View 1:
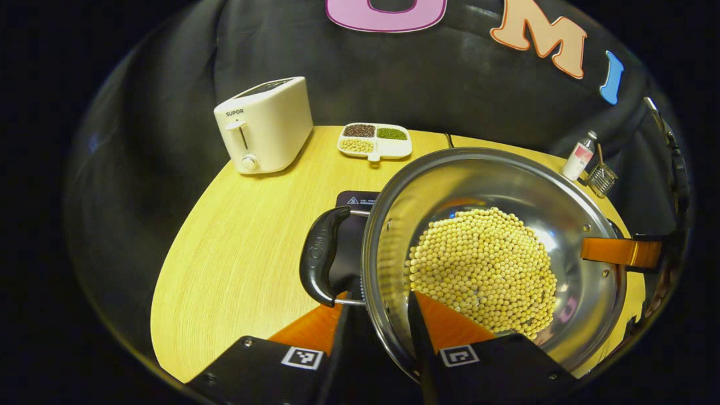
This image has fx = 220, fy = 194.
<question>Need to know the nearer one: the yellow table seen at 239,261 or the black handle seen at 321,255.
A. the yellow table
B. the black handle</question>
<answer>B</answer>
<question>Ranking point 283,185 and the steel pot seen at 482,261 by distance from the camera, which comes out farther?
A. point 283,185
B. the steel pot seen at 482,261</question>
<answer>A</answer>
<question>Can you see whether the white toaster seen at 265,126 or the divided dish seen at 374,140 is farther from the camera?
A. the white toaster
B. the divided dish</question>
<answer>B</answer>
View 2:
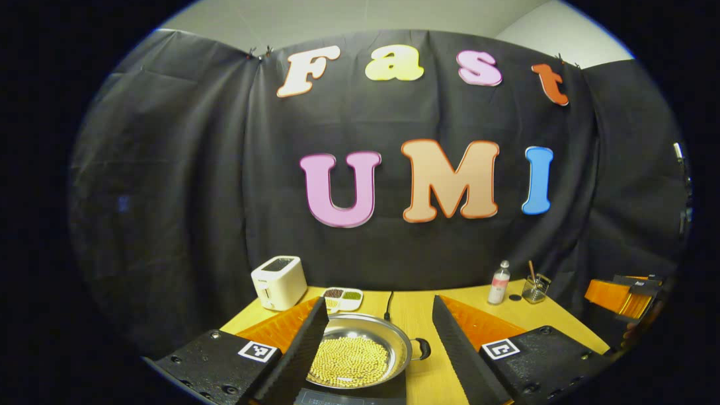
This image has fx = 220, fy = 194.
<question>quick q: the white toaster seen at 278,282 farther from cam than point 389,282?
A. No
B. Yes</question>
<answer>A</answer>
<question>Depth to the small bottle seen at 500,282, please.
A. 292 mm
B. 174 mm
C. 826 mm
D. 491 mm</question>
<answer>D</answer>
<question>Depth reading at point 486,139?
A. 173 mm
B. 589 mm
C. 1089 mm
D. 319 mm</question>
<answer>B</answer>
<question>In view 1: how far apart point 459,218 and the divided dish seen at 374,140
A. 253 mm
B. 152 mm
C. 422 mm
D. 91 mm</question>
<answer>A</answer>
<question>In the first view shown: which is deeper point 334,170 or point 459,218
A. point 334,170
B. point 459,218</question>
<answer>A</answer>
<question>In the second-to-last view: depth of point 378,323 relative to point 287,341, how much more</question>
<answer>21 mm</answer>
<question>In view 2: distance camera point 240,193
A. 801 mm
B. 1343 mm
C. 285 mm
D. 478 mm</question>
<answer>A</answer>
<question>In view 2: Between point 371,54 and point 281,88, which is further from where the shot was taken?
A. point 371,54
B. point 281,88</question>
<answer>B</answer>
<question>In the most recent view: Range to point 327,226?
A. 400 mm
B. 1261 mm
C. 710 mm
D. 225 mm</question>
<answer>C</answer>
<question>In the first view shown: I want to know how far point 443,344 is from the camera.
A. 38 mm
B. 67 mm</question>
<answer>B</answer>
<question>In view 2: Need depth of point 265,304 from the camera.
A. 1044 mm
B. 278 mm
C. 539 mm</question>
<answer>C</answer>
